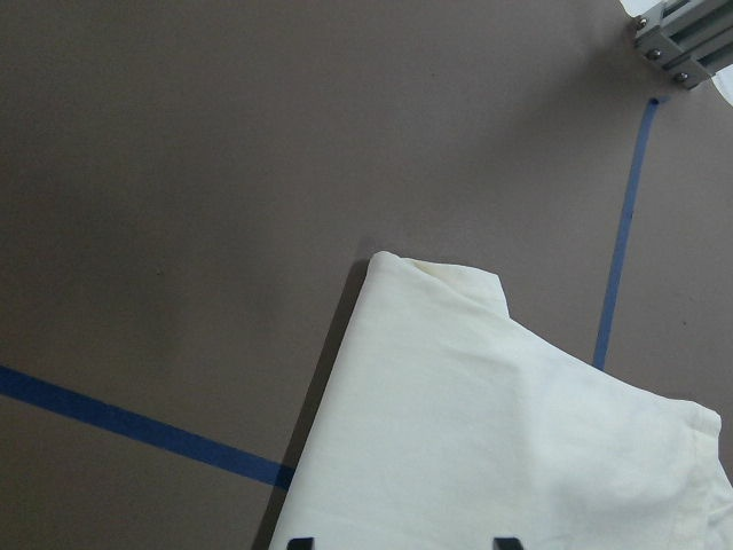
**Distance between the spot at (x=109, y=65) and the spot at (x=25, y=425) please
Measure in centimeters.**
~16.1 cm

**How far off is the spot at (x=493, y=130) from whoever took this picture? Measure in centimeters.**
~33.9 cm

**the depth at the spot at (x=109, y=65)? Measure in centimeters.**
~24.6 cm

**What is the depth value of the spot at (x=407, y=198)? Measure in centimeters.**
~30.2 cm

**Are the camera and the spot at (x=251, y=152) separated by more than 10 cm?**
yes

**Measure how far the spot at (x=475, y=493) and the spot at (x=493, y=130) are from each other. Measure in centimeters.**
~21.8 cm

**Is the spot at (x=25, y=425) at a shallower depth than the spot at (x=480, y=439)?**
yes

